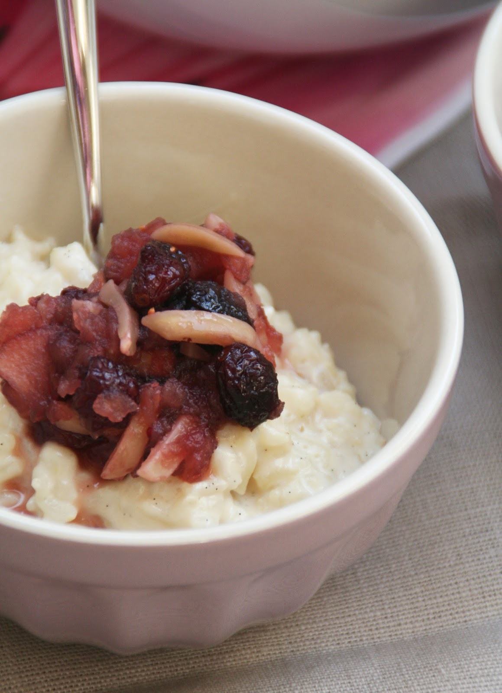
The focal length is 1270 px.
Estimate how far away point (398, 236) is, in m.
0.238
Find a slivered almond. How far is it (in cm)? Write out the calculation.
Location: (201, 327)
Opposite edges: (141, 318), (257, 335)
Apparent size = sqrt((257 - 141)**2 + (335 - 318)**2) = 117 px
Real size ~ 2.0 cm
Distance = focal length * real size / apparent size = 1270 * 2.0 / 117 = 21.7 cm
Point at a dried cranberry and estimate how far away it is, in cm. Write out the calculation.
Location: (247, 385)
Opposite edges: (231, 344), (261, 422)
Apparent size = sqrt((261 - 231)**2 + (422 - 344)**2) = 84 px
Real size ~ 1.4 cm
Distance = focal length * real size / apparent size = 1270 * 1.4 / 84 = 21.2 cm
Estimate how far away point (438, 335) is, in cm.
22.1
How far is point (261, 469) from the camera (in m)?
0.223
